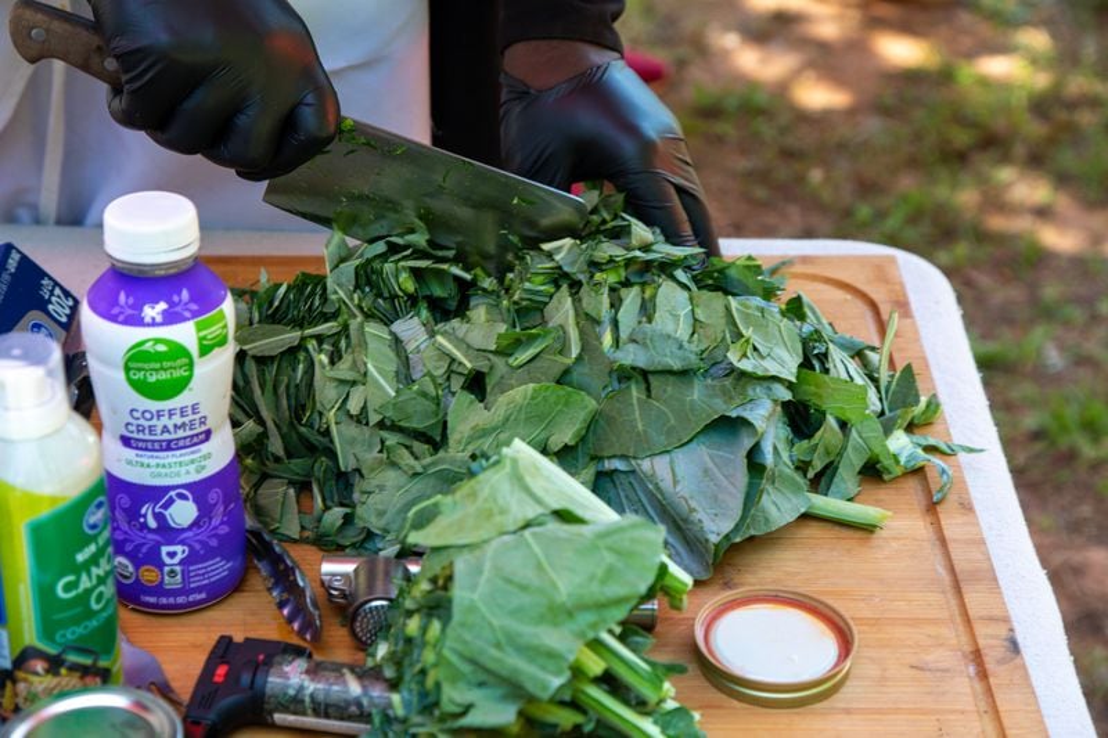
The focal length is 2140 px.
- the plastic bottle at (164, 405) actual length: 18 centimeters
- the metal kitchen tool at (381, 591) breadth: 4 centimeters
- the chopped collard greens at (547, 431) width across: 36 centimeters
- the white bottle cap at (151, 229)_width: 4 centimeters
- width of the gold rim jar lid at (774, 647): 7 centimeters
